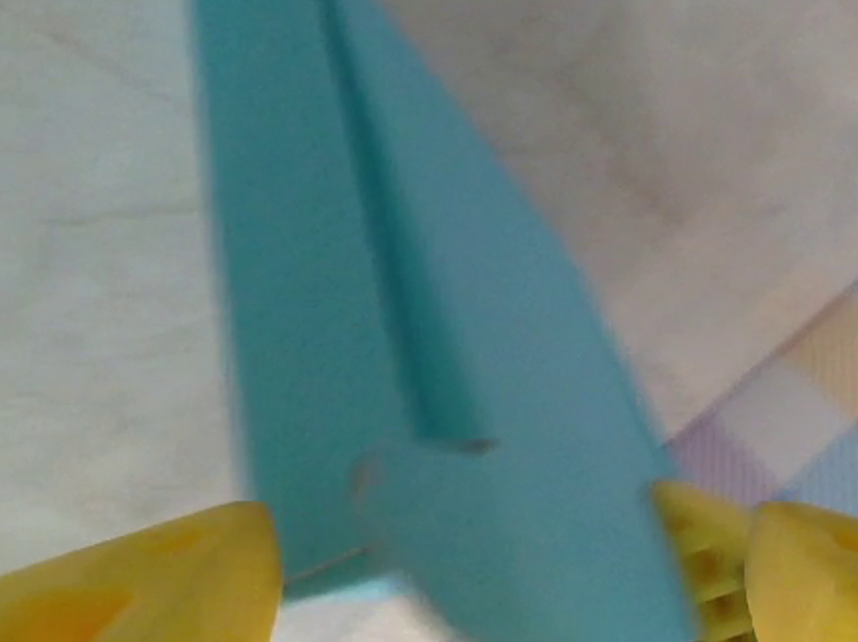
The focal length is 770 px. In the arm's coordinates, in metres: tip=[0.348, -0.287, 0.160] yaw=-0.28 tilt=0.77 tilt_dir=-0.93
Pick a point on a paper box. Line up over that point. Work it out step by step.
Paper box: at (420, 349)
Going straight down, the gripper lands at: (355, 342)
Error right in the picture ≈ 0.009 m
Error up in the picture ≈ -0.008 m
Picture right, in the arm's axes = (cos(yaw), sin(yaw)) = (cos(-0.28), sin(-0.28)) = (0.961, -0.276)
Picture up, in the arm's axes = (-sin(yaw), cos(yaw)) = (0.276, 0.961)
Move = error right × picture right + error up × picture up = 0.009 × (0.961, -0.276) + (-0.008) × (0.276, 0.961) = (0.006, -0.010) m
New position = tip + move = (0.348, -0.287) + (0.006, -0.010) = (0.354, -0.297) m
Distance to move = √(0.006² + (-0.010)²) = 0.012 m
Lined up to begin with (within 0.02 m)? 0.012 < 0.02, so yes
